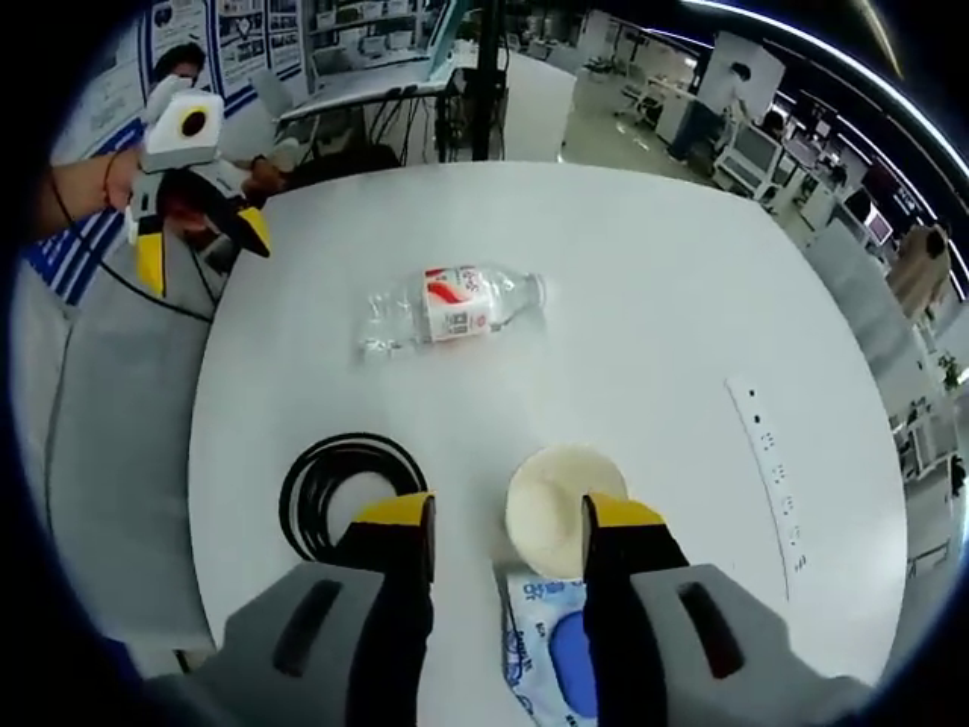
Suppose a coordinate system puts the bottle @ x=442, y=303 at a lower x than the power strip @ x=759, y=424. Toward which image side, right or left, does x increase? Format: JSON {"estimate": "right"}
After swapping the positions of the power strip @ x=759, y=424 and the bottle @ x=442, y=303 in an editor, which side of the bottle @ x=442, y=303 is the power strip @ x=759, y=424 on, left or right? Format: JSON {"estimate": "left"}
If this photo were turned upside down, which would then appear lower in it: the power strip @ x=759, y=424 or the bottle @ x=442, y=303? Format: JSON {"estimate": "the bottle"}
